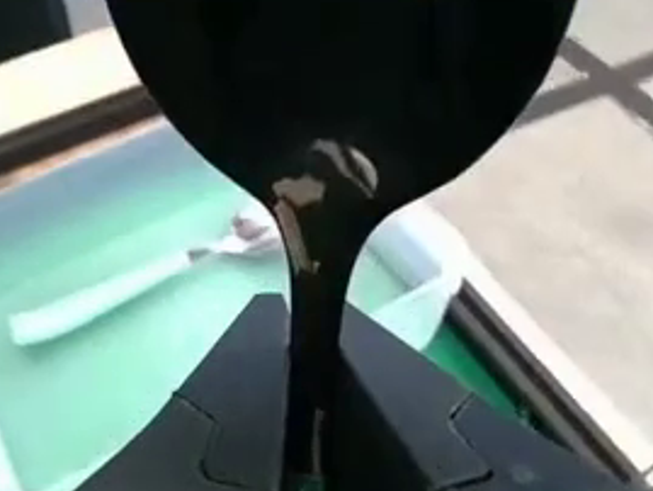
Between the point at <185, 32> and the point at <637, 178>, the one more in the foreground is the point at <185, 32>.
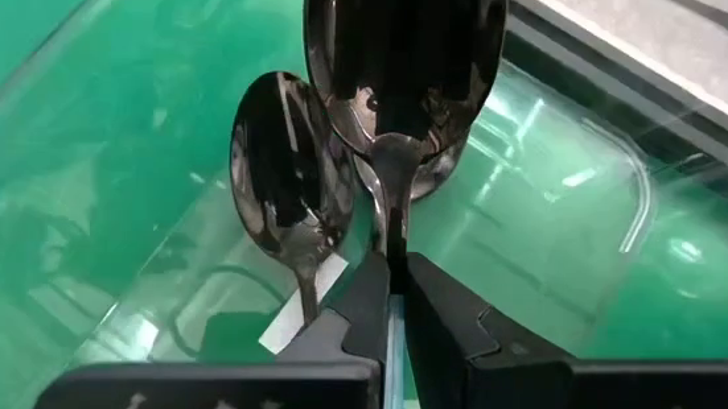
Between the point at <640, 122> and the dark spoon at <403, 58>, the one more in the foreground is the dark spoon at <403, 58>.
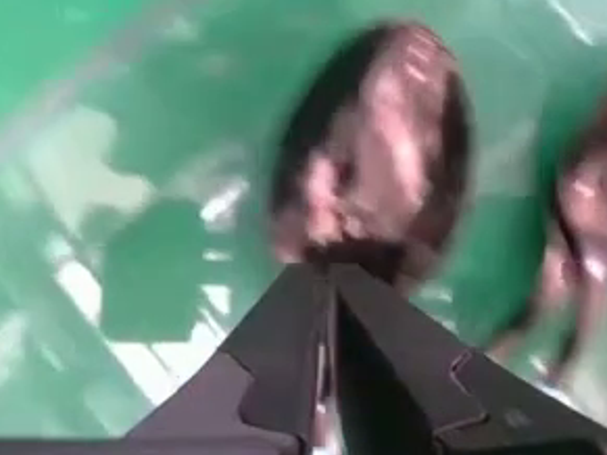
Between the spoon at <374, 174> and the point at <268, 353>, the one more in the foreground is the point at <268, 353>.
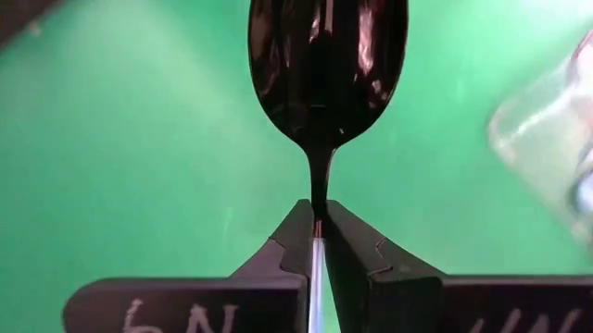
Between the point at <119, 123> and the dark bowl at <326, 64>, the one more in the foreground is the dark bowl at <326, 64>.
